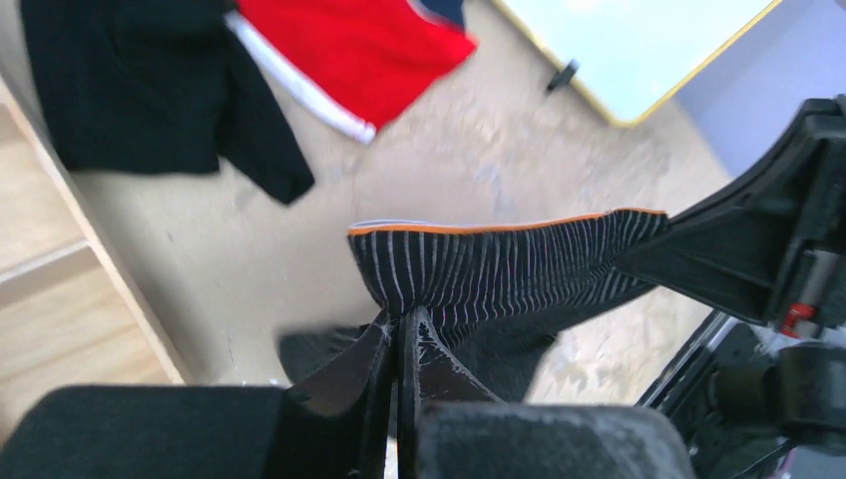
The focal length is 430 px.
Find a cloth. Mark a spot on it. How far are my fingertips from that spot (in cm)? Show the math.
Where the fingertips would meet: pixel (406, 316), depth ≈ 14.8 cm
Cloth: pixel (157, 99), depth ≈ 32.7 cm
Forward = object depth - fingertip depth = 32.7 - 14.8 = 17.9 cm
Right of the fingertips ≈ -20.2 cm
Down from the fingertips ≈ -13.6 cm
Straight-line distance = √(forward² + right² + down²) = √(17.9² + (-20.2)² + (-13.6)²) = 30.2 cm
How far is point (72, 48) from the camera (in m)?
0.32
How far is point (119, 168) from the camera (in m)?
0.31
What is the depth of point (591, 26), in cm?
47.3
